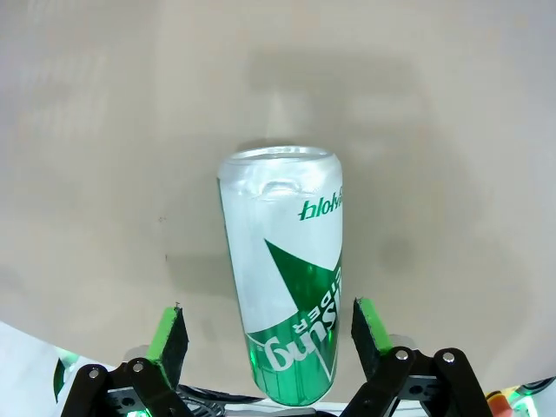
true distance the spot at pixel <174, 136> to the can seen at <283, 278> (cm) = 9
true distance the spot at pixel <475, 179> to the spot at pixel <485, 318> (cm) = 11
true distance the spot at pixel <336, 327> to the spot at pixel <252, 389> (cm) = 13
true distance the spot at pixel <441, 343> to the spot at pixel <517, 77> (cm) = 18
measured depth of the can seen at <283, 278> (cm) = 12
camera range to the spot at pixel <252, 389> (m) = 0.22
